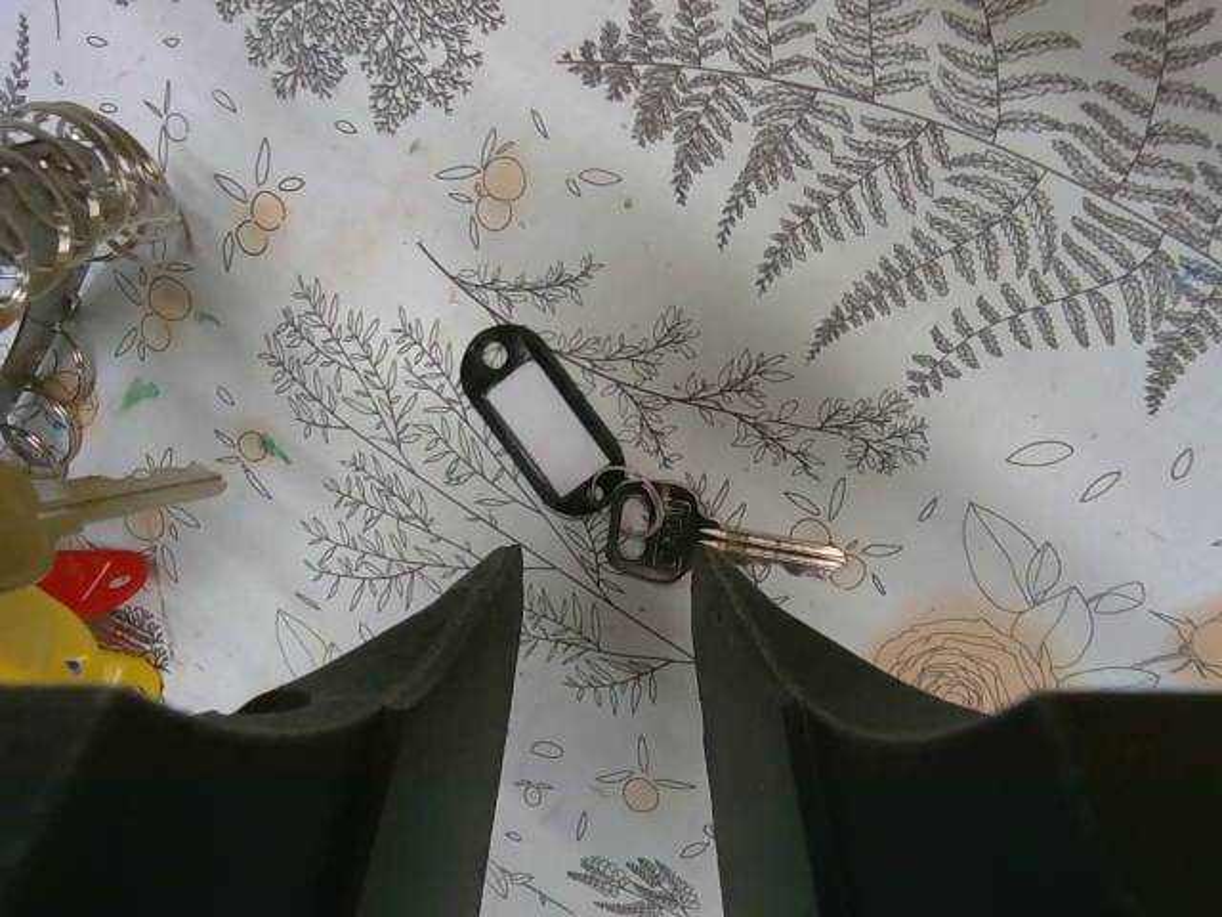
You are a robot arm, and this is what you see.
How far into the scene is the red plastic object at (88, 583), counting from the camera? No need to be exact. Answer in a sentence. The depth is 8 inches.
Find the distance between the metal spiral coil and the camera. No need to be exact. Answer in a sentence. I'd say 6 inches.
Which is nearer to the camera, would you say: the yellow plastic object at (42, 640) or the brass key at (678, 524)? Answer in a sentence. I'd say the yellow plastic object.
